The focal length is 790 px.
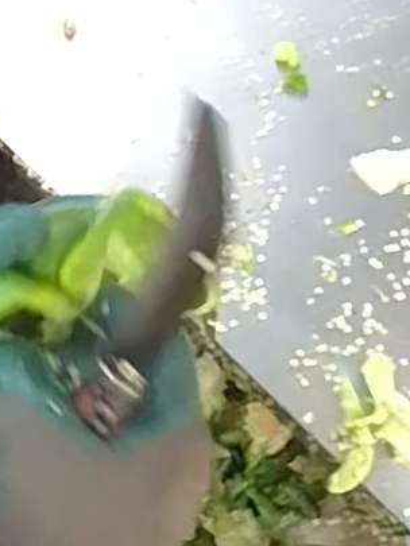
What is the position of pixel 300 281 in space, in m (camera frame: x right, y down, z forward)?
(0.056, 0.004, 0.476)

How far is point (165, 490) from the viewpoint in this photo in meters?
0.303

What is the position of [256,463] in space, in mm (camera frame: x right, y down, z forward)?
(43, 160, 681)

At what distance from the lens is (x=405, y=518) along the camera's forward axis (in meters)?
0.439

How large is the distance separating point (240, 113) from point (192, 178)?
22.4 centimetres

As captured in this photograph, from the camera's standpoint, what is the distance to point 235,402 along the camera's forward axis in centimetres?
71.9

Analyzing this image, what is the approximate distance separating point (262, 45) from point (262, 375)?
22.2cm

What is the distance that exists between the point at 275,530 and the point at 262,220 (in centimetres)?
30.3

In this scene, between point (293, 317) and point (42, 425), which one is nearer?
point (42, 425)

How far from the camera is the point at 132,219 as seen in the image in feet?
1.081

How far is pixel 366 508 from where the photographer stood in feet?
1.551

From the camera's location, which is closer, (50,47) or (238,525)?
(50,47)

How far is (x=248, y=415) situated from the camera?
69.5 centimetres

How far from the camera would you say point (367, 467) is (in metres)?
0.444

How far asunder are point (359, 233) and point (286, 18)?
0.162 metres

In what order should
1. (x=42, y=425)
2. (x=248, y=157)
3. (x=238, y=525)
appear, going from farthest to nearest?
(x=238, y=525) > (x=248, y=157) > (x=42, y=425)

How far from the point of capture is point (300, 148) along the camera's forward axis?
504mm

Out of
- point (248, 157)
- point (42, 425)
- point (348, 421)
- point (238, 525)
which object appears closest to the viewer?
point (42, 425)

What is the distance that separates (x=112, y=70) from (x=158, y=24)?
47 millimetres

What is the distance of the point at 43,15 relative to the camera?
1.704ft

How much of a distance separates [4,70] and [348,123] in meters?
0.226

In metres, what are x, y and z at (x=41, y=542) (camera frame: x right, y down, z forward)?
(-0.061, 0.100, 0.298)

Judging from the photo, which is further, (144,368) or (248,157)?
(248,157)
